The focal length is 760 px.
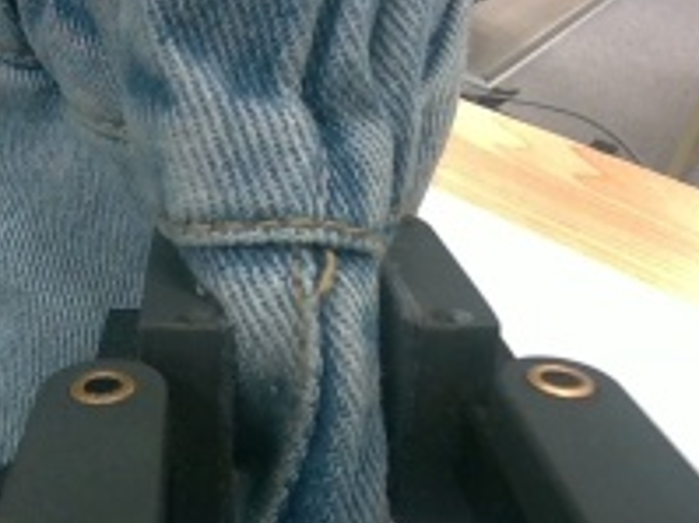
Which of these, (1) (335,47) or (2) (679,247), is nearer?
(1) (335,47)

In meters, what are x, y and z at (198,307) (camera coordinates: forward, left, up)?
(0.081, 0.016, -0.005)

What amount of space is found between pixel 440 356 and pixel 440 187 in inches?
10.54

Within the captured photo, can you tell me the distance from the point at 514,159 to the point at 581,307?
11.5cm

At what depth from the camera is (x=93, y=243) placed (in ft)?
0.341

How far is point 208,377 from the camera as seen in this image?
79 millimetres

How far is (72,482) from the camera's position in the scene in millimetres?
58

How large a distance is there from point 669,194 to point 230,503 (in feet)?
1.037

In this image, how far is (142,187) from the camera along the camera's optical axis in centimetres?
8.6

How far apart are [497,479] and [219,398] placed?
29mm

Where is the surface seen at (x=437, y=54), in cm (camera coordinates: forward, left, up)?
(9.9, -1.1, 2.6)

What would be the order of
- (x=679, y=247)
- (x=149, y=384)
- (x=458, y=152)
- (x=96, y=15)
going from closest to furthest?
1. (x=149, y=384)
2. (x=96, y=15)
3. (x=679, y=247)
4. (x=458, y=152)

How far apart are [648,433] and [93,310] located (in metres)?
0.073

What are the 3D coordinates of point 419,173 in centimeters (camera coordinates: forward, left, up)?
(10.1, -0.9, 1.1)

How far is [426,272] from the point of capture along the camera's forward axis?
0.300 ft

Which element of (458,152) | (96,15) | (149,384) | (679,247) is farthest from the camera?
(458,152)

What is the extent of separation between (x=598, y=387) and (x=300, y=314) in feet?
0.101

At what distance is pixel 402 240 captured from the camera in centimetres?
9.8

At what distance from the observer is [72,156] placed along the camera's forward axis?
10.3 centimetres

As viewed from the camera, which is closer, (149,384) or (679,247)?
(149,384)

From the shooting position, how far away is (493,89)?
71.14 inches

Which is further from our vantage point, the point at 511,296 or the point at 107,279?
the point at 511,296

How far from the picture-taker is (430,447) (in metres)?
0.085
